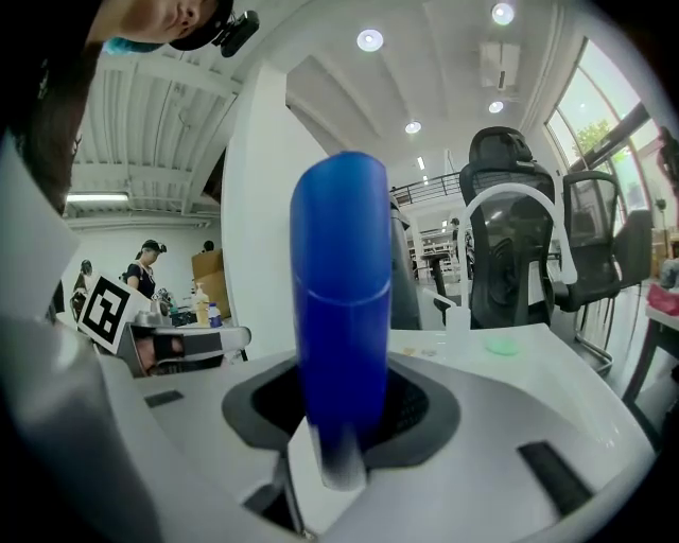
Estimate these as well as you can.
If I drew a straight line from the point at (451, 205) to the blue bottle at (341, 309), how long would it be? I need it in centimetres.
From the point at (451, 205) to the blue bottle at (341, 309) it is 575.2cm.
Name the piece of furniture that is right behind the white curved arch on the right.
A black office chair.
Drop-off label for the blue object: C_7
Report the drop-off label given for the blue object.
The drop-off label for the blue object is C_7.
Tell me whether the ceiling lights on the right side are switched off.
No, they are on.
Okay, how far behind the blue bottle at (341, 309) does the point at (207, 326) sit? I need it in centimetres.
The depth offset of the point at (207, 326) relative to the blue bottle at (341, 309) is 77.5cm.
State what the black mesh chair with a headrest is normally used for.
It is normally used for sitting on, such as while working at a desk.
